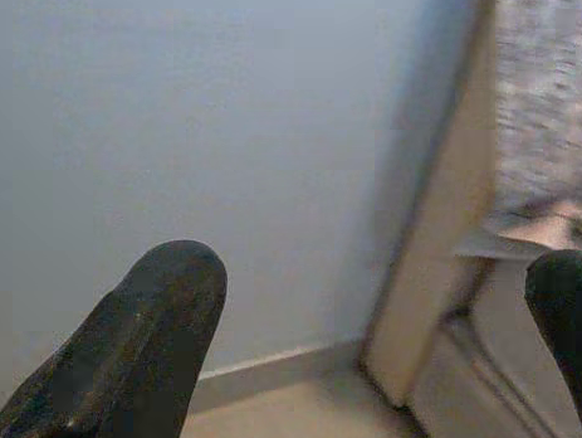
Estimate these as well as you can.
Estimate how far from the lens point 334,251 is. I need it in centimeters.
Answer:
The camera is 81.9 cm from point 334,251.
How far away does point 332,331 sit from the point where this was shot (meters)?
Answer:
Its depth is about 0.935 m.
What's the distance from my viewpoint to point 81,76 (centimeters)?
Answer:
Around 51.9 cm.
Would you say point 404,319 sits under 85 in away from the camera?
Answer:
Yes.
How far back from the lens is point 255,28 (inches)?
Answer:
21.9 in.
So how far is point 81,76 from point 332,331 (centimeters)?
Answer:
Roughly 60.8 cm.
